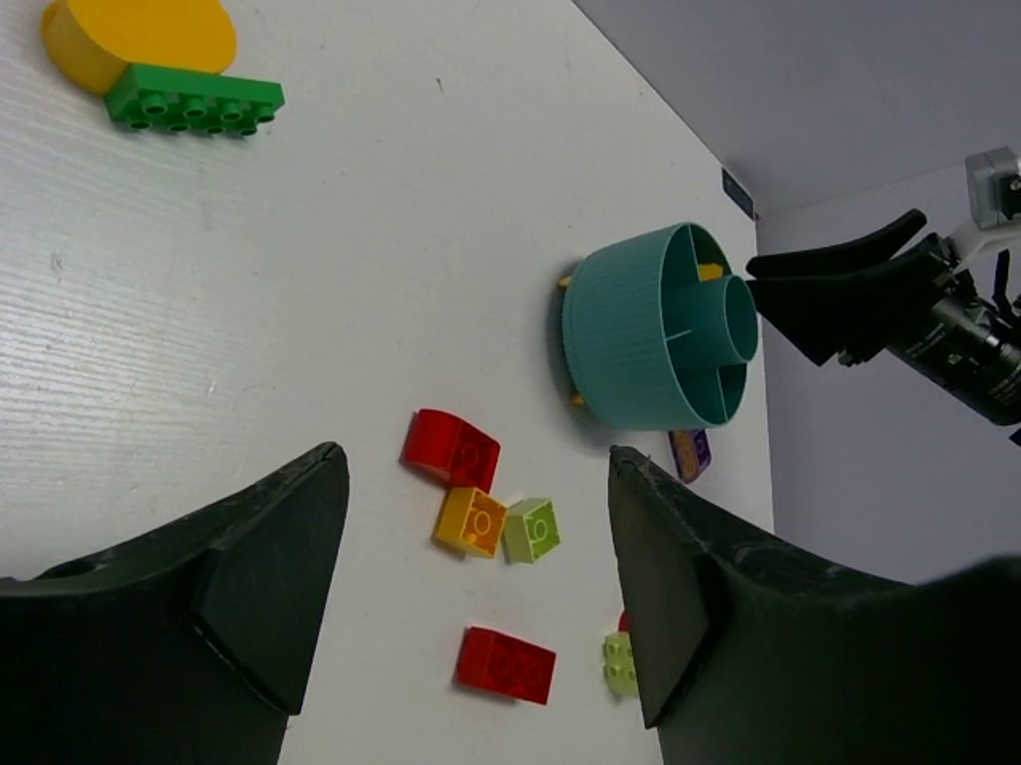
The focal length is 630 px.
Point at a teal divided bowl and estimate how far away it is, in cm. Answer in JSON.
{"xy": [661, 341], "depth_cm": 39.6}
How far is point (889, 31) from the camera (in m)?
0.577
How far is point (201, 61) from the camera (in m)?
0.249
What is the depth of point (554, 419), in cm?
45.7
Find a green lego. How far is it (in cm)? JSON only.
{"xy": [176, 99], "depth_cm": 24.6}
